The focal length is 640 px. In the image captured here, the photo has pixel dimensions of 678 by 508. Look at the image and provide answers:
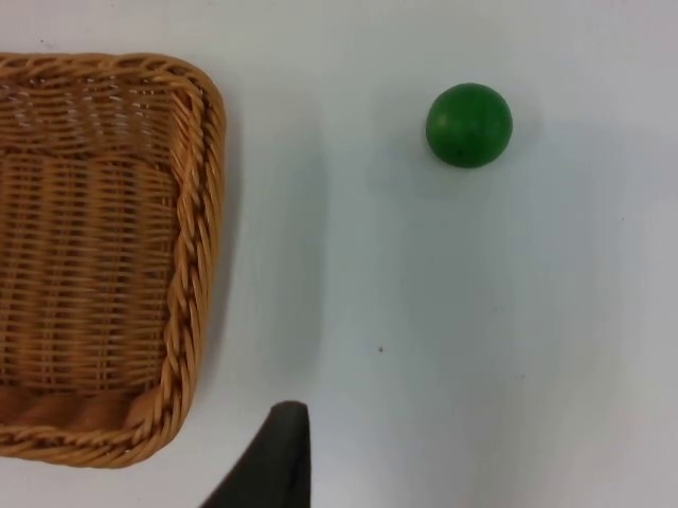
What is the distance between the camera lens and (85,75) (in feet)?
1.058

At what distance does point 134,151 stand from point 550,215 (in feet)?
0.752

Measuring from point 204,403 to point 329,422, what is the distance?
6.6cm

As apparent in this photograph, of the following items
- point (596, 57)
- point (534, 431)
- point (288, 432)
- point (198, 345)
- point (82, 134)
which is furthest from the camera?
point (596, 57)

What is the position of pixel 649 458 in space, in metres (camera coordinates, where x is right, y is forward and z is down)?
(0.154, 0.322, 0.092)

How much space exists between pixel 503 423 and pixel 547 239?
101 mm

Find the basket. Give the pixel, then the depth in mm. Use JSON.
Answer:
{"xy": [196, 265], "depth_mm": 292}

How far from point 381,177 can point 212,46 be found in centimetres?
13.0

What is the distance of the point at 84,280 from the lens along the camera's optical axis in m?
0.340

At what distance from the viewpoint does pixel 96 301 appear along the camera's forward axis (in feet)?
1.105

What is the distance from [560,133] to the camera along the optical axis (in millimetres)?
363

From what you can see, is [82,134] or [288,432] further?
[82,134]

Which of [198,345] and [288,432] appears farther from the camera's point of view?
[198,345]

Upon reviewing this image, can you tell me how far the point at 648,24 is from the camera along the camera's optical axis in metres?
0.377

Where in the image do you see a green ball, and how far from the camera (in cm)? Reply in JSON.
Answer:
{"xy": [467, 125], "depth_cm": 33.1}

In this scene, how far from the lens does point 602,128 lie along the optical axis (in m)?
0.363

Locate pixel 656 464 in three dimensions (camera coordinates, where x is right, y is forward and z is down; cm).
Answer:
(15.7, 32.1, 9.5)

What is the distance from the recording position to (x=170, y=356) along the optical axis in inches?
11.04

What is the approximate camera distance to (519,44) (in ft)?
1.238
